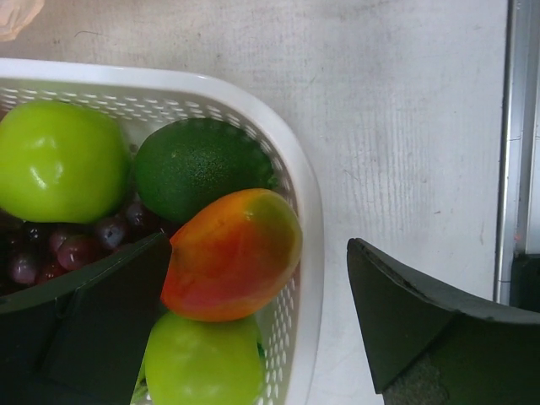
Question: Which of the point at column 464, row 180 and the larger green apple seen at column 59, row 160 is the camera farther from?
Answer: The point at column 464, row 180.

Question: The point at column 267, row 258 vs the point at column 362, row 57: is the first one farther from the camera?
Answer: No.

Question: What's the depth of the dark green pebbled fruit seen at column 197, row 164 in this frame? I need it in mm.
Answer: 177 millimeters.

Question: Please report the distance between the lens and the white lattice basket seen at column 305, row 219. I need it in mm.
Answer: 160 millimeters.

